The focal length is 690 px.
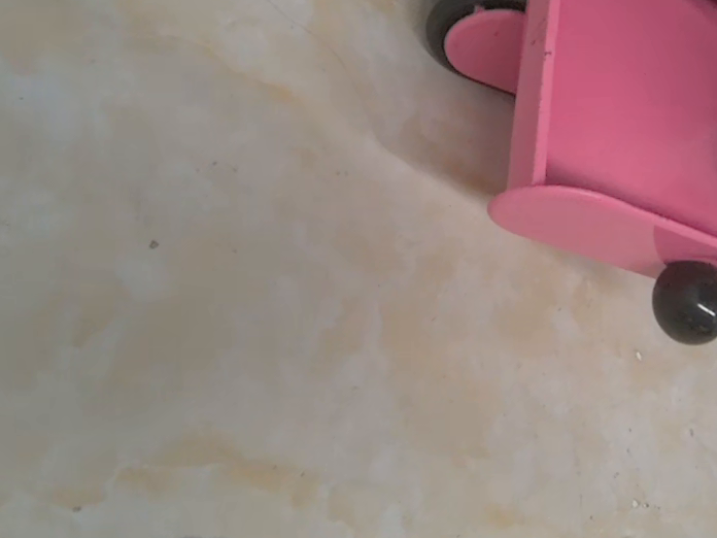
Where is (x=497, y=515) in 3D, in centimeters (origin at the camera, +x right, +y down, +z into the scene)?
(5.5, 8.7, 27.5)

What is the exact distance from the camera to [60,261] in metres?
0.239

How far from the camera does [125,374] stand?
239 millimetres

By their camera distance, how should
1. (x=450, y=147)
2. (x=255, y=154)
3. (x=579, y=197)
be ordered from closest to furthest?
(x=579, y=197) → (x=255, y=154) → (x=450, y=147)

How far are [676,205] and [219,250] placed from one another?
0.163 meters

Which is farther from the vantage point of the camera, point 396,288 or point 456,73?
point 456,73

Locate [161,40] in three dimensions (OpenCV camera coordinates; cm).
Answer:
(-6.9, -7.9, 26.8)

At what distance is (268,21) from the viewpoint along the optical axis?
28.8 centimetres

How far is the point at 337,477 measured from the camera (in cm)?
25.6

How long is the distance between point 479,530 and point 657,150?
14.8 centimetres

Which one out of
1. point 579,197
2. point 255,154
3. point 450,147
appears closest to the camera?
point 579,197

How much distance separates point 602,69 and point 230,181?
0.460 feet

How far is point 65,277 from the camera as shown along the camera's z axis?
23.9 cm

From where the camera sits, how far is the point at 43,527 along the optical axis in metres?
0.223

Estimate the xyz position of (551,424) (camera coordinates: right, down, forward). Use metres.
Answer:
(0.083, 0.061, 0.295)

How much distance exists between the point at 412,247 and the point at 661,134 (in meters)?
0.109

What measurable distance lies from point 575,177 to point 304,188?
0.349ft

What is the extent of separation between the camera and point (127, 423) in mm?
236

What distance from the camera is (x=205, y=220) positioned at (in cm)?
25.9

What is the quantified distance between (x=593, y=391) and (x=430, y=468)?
0.088 m

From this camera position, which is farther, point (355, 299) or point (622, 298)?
point (622, 298)

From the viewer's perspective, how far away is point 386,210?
28.8 cm

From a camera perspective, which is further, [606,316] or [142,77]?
[606,316]
